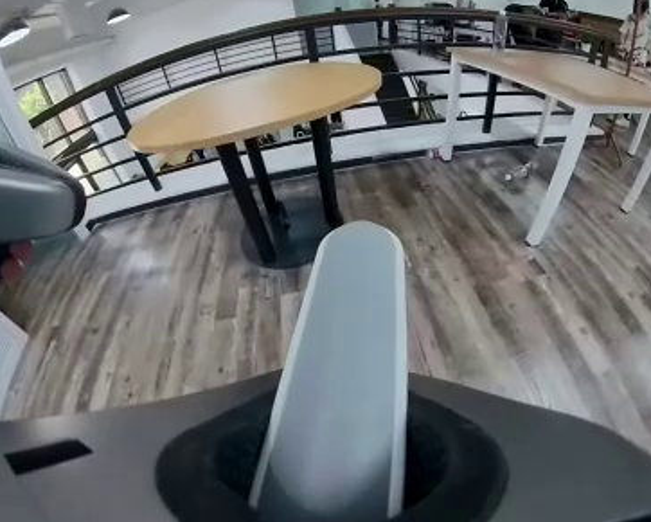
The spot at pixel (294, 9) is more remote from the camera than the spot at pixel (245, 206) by 372 centimetres.
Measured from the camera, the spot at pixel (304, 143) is 197 centimetres away.
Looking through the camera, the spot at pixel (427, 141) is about 176 centimetres away.
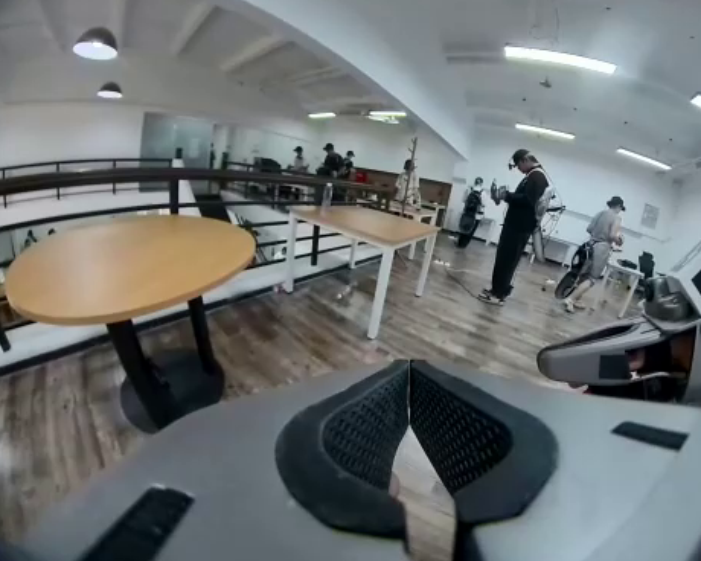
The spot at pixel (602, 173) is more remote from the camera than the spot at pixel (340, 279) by 39 centimetres.
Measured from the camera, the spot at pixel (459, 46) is 206 centimetres away.
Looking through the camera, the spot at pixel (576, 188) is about 334 centimetres away.
